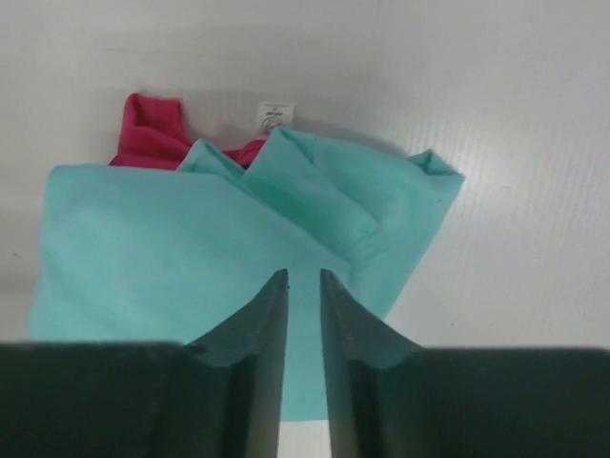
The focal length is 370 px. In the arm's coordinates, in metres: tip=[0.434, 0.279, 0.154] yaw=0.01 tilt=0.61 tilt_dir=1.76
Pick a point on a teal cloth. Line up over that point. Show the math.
Teal cloth: pixel (153, 255)
Going straight down, the gripper lands at: (313, 246)
Gap right in the picture ≈ -0.085 m
Gap up in the picture ≈ -0.007 m
Picture right, in the arm's axes = (cos(yaw), sin(yaw)) = (cos(0.01), sin(0.01)) = (1.000, 0.010)
Picture up, in the arm's axes = (-sin(yaw), cos(yaw)) = (-0.010, 1.000)
Move = gap right × picture right + gap up × picture up = -0.085 × (1.000, 0.010) + (-0.007) × (-0.010, 1.000) = (-0.085, -0.008) m
New position = tip + move = (0.434, 0.279) + (-0.085, -0.008) = (0.349, 0.271) m
Length of the move = √((-0.085)² + (-0.008)²) = 0.085 m
Lined up before moving (within 0.02 m)? 0.085 ≥ 0.02, so no
